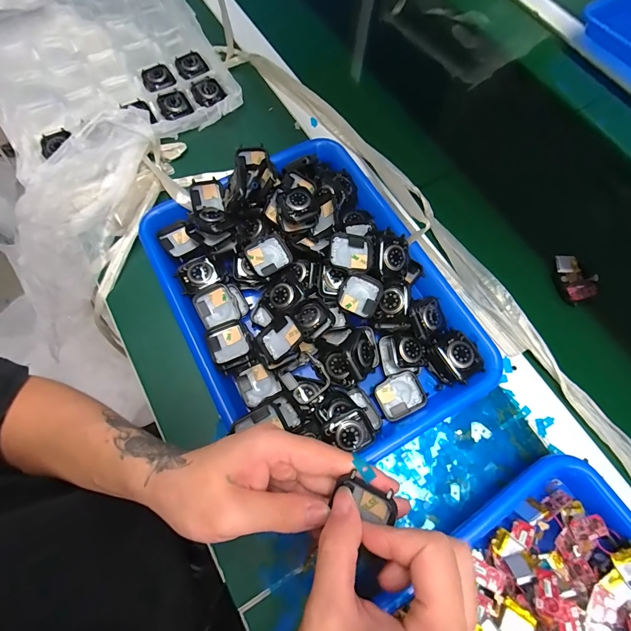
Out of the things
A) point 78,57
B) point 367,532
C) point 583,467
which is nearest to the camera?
point 367,532

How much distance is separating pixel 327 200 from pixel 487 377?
234mm

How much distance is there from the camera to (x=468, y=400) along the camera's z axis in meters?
0.311

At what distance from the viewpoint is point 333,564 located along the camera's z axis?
0.575ft

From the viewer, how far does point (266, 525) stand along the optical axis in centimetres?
20.0

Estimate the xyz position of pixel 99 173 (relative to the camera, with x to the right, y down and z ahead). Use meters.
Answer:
(-0.248, -0.163, 0.397)

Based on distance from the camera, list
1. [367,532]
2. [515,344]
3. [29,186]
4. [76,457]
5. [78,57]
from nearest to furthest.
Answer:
[367,532]
[76,457]
[515,344]
[29,186]
[78,57]

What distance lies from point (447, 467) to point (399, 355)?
0.358ft

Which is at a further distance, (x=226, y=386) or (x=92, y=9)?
(x=92, y=9)

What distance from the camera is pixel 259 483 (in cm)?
20.9

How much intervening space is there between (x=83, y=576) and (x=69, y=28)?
25.69 inches

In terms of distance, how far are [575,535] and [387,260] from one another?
27.2 centimetres

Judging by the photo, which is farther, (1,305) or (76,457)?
(1,305)

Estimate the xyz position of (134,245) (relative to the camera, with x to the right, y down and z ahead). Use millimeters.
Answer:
(-199, -77, 382)

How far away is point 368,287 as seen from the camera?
0.344m

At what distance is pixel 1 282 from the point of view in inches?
45.26

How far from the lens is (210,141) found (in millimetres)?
447

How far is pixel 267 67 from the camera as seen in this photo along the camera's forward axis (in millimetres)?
476

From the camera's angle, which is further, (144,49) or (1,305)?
(1,305)

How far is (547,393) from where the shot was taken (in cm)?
33.6

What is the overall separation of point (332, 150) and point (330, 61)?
73.2cm

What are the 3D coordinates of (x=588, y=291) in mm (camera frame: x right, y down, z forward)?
(288, -26, 367)

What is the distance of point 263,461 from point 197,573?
0.745ft
